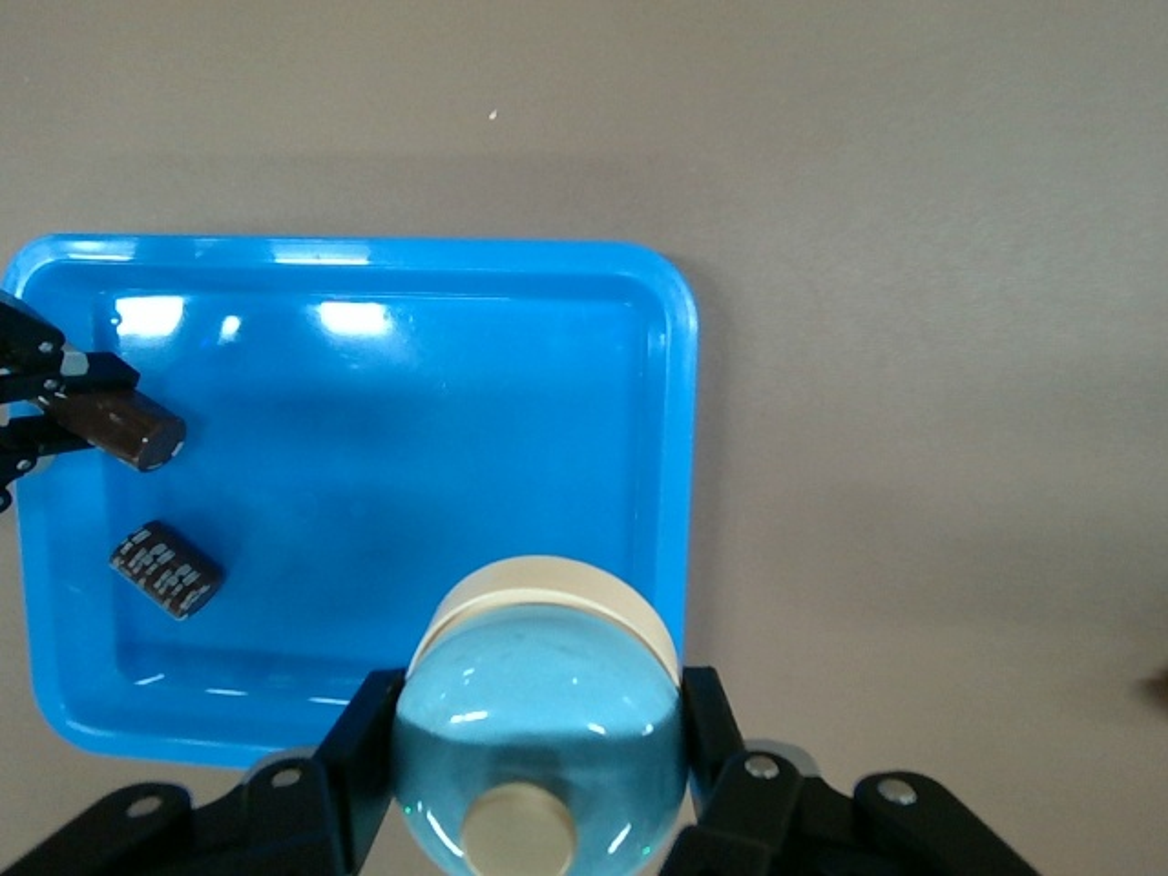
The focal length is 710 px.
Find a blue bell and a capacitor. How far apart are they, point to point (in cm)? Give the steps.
Blue bell: pixel (544, 727), depth: about 12.1 cm
Capacitor: pixel (125, 427), depth: about 32.3 cm
Gap in the image plane: about 21.3 cm
Depth gap = 32.3 - 12.1 = 20.2 cm
Total distance = sqrt(gap in the image plane^2 + depth gap^2) = sqrt(21.3^2 + 20.2^2) = 29.4 cm
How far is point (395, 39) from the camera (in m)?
0.33
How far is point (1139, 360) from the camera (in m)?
0.32
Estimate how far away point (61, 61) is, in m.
0.35
